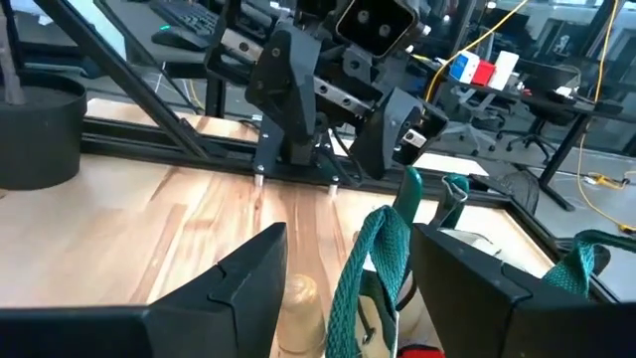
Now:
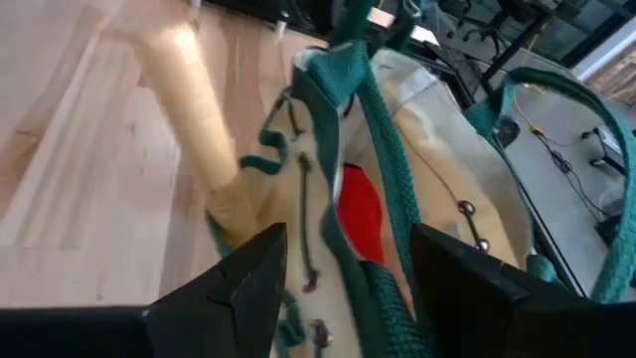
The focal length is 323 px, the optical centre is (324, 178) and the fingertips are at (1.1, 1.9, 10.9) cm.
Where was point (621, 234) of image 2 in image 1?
out of view
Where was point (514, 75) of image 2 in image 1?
[583, 237]
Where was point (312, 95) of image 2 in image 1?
[377, 290]
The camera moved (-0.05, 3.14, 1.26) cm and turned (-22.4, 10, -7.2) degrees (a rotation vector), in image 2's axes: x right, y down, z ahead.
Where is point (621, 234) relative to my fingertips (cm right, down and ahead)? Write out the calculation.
Same point in image 1: out of view, so can't triangulate
Depth ≈ 10.5 cm
Right of the camera = (x - centre x) × depth / focal length = (621 - 324) × 10.5 / 323 = 9.7 cm
Down from the camera = (y - centre y) × depth / focal length = (234 - 178) × 10.5 / 323 = 1.8 cm
From the fingertips = (right, down, depth) - fingertips = (9.7, 1.8, 10.5) - (1.1, 1.9, 10.9) = (8.6, -0.1, -0.4) cm
Would closing now pinch that exact spot? no
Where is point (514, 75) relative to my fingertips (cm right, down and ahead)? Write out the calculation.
Same point in image 1: (583, 237)
Lens distortion: small
With the camera's turn undone = (583, 237) rotated by (22.4, -10, 7.2) degrees = (498, 135)
Disparity in y = 135 - 75 = 60 px
Pixels from centre = 135 - 178 = -43 px
Depth = (focal length × move down - pixels from centre × move ahead) / disparity = (323 × 3.14 - (-43) × 1.26) / 60 = (1014.22 - (-54.18)) / 60 = 1068.4 / 60 = 17.8 cm
Right of the camera ≈ 10.6 cm
Down from the camera ≈ -5.8 cm
From the fingertips = (right, down, depth) - fingertips = (10.6, -5.8, 17.8) - (1.1, 1.9, 10.9) = (9.5, -7.7, 6.9) cm
Would closing now pinch that exact spot? no
